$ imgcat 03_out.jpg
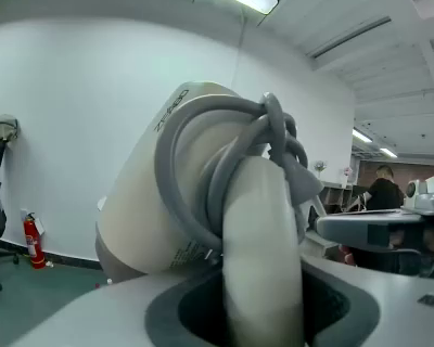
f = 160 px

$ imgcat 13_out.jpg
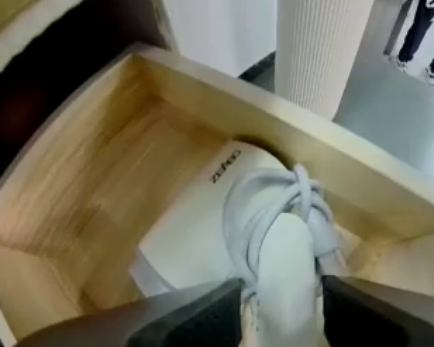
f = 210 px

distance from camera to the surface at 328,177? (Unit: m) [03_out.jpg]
Looks like 1.77 m.
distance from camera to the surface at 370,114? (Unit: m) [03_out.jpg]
The depth is 2.14 m.
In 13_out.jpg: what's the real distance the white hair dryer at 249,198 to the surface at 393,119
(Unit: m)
roughly 1.14 m
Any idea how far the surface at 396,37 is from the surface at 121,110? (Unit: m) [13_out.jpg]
The distance is about 1.99 m.
